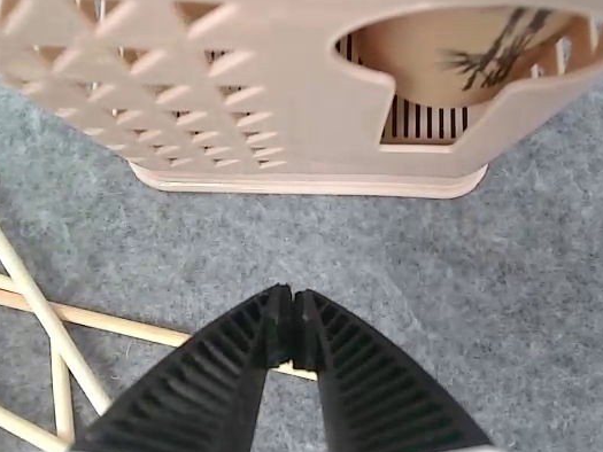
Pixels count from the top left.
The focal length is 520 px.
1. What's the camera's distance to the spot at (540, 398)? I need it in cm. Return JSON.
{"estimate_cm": 18.9}
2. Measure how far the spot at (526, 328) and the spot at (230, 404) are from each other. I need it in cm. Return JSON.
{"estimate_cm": 14.2}
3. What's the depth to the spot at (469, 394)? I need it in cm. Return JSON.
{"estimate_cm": 19.1}
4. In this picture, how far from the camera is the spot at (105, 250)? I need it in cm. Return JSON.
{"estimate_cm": 20.9}
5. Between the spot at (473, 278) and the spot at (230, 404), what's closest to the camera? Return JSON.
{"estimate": "spot at (230, 404)"}
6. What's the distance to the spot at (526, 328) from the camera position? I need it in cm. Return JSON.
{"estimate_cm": 19.3}
